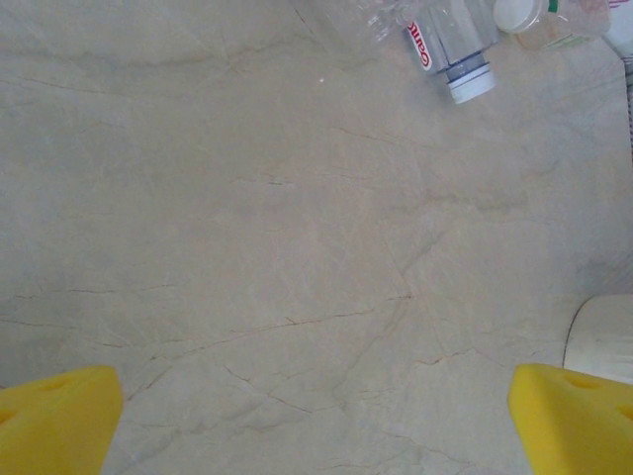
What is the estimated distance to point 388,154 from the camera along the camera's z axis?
27.8 cm

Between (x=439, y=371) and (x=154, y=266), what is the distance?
212 millimetres

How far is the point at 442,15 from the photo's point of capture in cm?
27.4

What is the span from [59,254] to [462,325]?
0.271 meters

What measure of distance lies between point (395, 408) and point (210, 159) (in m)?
0.193

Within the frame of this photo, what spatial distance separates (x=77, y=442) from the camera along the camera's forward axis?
0.257ft

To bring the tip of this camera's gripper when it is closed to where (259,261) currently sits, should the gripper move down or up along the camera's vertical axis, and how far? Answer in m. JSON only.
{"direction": "up", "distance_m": 0.023}

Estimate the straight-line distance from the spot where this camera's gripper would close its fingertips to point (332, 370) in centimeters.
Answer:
14.3

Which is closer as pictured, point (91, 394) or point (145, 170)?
point (91, 394)

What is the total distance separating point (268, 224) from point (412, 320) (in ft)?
0.419

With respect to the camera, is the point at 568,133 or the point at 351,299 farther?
the point at 568,133

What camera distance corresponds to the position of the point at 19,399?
0.073 m

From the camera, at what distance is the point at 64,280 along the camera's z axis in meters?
0.160

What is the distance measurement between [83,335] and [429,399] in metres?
0.222

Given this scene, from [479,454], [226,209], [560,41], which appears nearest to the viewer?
[226,209]

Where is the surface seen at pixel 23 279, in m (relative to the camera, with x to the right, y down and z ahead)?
(-0.114, 0.016, 0.152)

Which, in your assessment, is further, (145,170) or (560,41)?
(560,41)

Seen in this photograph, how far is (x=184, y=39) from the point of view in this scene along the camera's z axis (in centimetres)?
20.2

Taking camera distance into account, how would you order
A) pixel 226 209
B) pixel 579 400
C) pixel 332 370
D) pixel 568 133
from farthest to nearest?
pixel 568 133, pixel 332 370, pixel 226 209, pixel 579 400

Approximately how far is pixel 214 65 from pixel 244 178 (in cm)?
6.3

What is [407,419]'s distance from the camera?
0.258 metres

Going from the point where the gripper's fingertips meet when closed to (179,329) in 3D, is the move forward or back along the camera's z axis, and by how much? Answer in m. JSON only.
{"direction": "forward", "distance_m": 0.090}

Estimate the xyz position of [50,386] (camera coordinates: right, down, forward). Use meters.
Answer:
(-0.054, 0.030, 0.079)

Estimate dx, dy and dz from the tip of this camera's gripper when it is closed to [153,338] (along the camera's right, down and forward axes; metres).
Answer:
(-0.072, 0.011, 0.084)

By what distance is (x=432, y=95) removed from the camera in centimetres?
31.7

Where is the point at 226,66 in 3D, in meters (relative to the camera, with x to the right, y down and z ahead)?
(-0.046, -0.095, 0.214)

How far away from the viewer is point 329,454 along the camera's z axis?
0.724 ft
